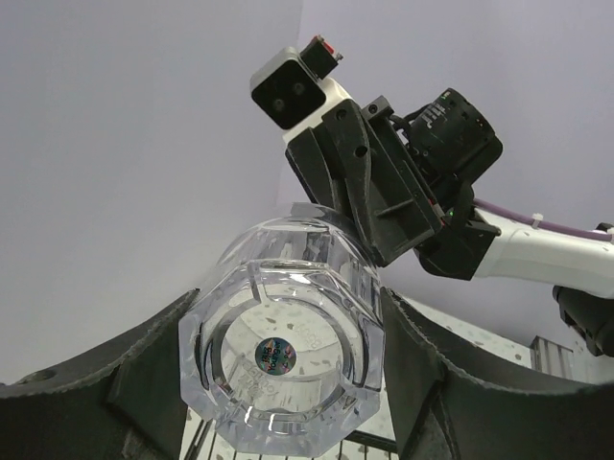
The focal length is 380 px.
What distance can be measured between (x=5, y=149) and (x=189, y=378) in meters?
0.41

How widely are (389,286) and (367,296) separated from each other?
0.91 metres

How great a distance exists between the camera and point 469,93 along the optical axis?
74.2 centimetres

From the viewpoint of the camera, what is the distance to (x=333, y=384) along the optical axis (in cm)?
11.8

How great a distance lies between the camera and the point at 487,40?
693 mm

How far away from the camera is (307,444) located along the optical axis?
0.12 meters

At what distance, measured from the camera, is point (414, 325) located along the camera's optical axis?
0.10 metres

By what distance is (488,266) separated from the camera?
0.35 m

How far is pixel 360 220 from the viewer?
0.591ft

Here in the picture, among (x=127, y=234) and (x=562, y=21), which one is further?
(x=562, y=21)

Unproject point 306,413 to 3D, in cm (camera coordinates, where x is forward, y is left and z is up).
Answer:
(11.7, 0.2, -5.7)

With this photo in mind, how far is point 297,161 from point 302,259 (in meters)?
0.13

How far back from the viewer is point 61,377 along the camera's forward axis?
2.87 inches

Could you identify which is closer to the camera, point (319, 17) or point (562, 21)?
point (562, 21)

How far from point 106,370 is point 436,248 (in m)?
0.29

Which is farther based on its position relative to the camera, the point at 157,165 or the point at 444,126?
the point at 157,165

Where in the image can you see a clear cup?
(289, 317)

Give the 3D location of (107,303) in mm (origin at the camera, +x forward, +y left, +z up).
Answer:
(602, 333, -114)
